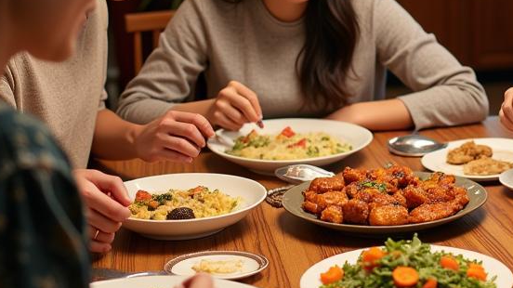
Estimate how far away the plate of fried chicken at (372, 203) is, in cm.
185.4
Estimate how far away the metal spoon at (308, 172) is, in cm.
214.1
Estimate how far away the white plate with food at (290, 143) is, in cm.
233.0
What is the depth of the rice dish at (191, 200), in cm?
186.3
